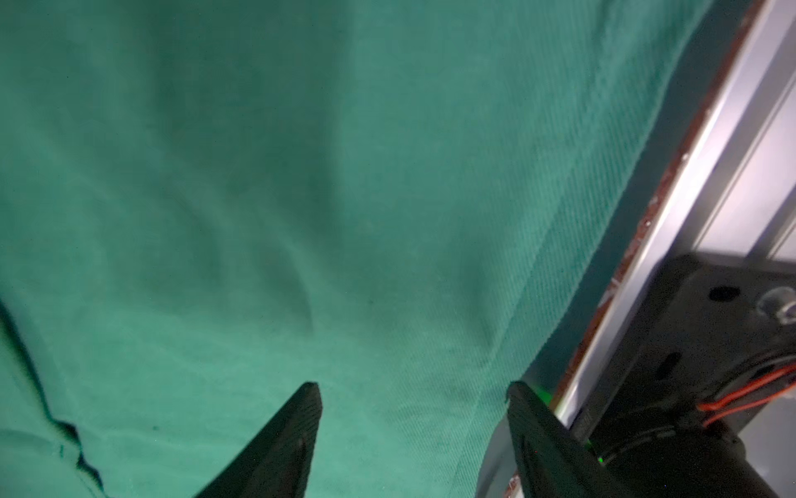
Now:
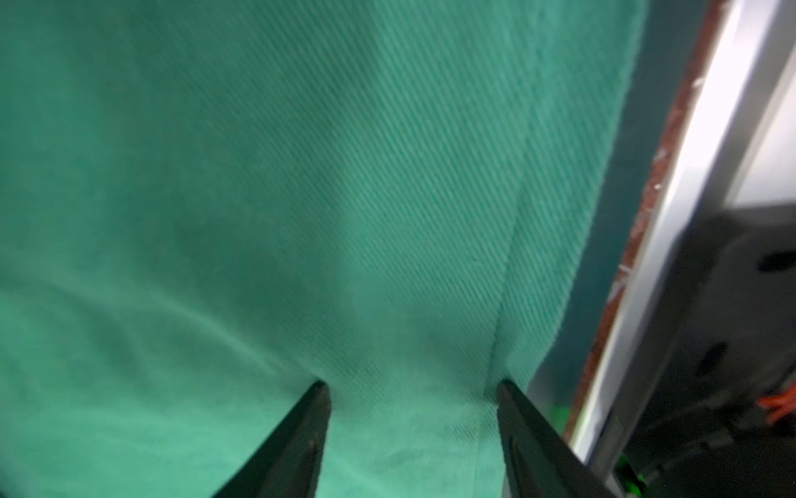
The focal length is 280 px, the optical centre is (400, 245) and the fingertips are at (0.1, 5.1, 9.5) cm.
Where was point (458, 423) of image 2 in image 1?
[464, 386]
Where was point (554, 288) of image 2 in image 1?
[568, 279]
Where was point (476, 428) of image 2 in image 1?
[478, 393]
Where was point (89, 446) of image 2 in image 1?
[139, 352]
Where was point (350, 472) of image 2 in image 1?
[362, 418]
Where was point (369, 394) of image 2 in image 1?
[400, 347]
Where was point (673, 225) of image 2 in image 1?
[654, 256]
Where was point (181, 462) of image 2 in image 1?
[212, 385]
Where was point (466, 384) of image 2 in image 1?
[480, 350]
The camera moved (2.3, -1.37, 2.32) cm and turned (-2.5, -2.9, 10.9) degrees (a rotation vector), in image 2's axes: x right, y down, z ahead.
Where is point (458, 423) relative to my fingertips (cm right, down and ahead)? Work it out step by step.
Match in image 1: (464, 386)
Lens distortion: small
Without the rotation = (464, 386) rotated by (2.5, 2.9, -10.9) degrees = (502, 357)
Parallax in y = 357 − 423 = -66 px
Pixels from centre = 357 − 245 = 112 px
Depth = (focal length × move down − pixels from centre × move ahead) / parallax = (280 × (-1.37) − 112 × 2.32) / (-66) = (-383.6 − 259.84) / (-66) = -643.44 / (-66) = 9.7 cm
Right of the camera ≈ 2.0 cm
Down from the camera ≈ 5.8 cm
From the fingertips = (right, down, depth) − fingertips = (2.0, 5.8, 9.7) − (0.1, 5.1, 9.5) = (1.9, 0.7, 0.2) cm
If I closed now, would that point be between the fingertips? yes
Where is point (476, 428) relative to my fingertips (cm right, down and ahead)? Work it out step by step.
Match in image 1: (478, 393)
Lens distortion: small
Without the rotation = (478, 393) rotated by (2.5, 2.9, -10.9) degrees = (517, 362)
Parallax in y = 362 − 428 = -66 px
Pixels from centre = 362 − 245 = 117 px
Depth = (focal length × move down − pixels from centre × move ahead) / parallax = (280 × (-1.37) − 117 × 2.32) / (-66) = (-383.6 − 271.44) / (-66) = -655.04 / (-66) = 9.9 cm
Right of the camera ≈ 2.7 cm
Down from the camera ≈ 6.1 cm
From the fingertips = (right, down, depth) − fingertips = (2.7, 6.1, 9.9) − (0.1, 5.1, 9.5) = (2.6, 1.0, 0.4) cm
If I closed now, would that point be between the fingertips? maybe
